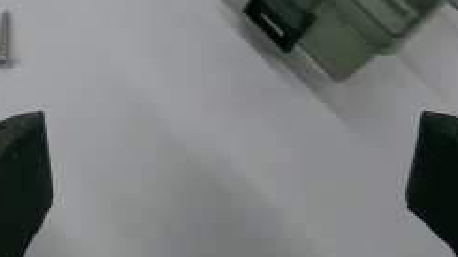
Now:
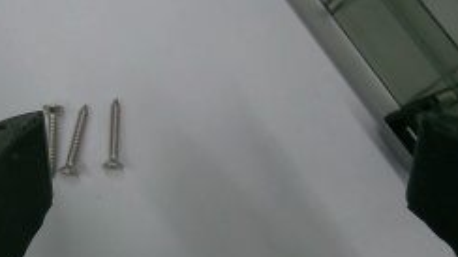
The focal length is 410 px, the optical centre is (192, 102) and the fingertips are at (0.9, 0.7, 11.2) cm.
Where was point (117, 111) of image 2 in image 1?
[7, 20]
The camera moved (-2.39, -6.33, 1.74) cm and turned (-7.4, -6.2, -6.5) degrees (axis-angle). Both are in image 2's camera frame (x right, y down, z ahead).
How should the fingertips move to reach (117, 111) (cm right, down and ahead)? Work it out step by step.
In image 1: (7, 20)
Lens distortion: small
With the camera's turn undone = (7, 20) rotated by (7.4, 6.2, 6.5) degrees = (66, -50)
Parallax in y = -50 - 111 = -161 px
Pixels from centre = -50 - 102 = -152 px
Depth = (focal length · move down - pixels from centre · move ahead) / parallax = (410 · (-6.33) - (-152) · 1.74) / (-161) = (-2595.3 - (-264.48)) / (-161) = -2330.82 / (-161) = 14.5 cm
Right of the camera = (x - centre x) · depth / focal length = (117 - 192) · 14.5 / 410 = -2.7 cm
Down from the camera = (y - centre y) · depth / focal length = (111 - 102) · 14.5 / 410 = 0.3 cm
From the fingertips = (right, down, depth) - fingertips = (-2.7, 0.3, 14.5) - (0.9, 0.7, 11.2) = (-3.6, -0.4, 3.3) cm
Between the fingers? no
